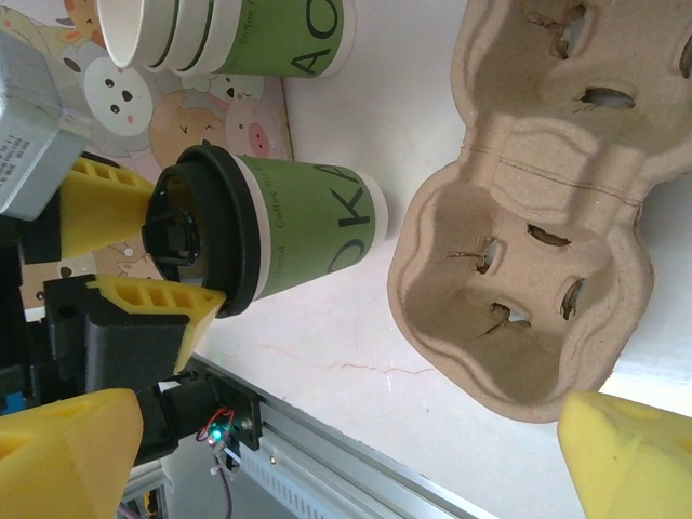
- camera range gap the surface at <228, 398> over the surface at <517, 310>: 0.299m
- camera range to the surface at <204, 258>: 0.193m
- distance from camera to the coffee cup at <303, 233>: 0.217m
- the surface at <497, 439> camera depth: 0.255m
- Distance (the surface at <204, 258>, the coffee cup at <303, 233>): 0.051m
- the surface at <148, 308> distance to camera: 0.161m
